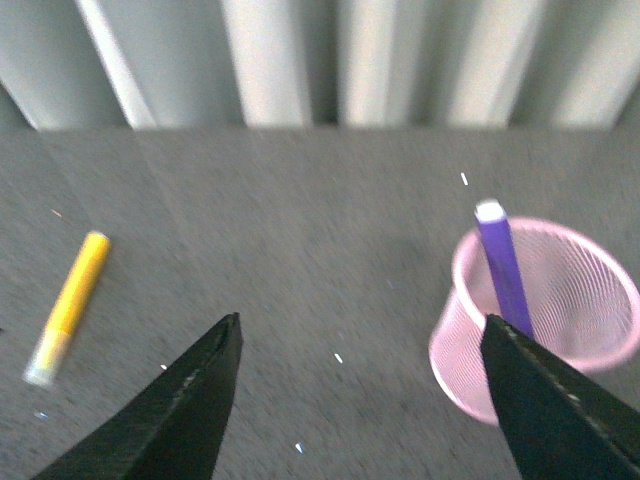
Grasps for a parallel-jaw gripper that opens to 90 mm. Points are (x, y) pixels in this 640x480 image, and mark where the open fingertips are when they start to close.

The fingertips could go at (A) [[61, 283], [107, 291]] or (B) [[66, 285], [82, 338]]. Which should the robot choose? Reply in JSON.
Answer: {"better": "A", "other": "slips"}

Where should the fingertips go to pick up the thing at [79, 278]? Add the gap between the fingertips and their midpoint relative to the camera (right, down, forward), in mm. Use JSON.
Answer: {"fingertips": [[57, 301], [99, 300]], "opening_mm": 35, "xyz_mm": [-195, 44, 319]}

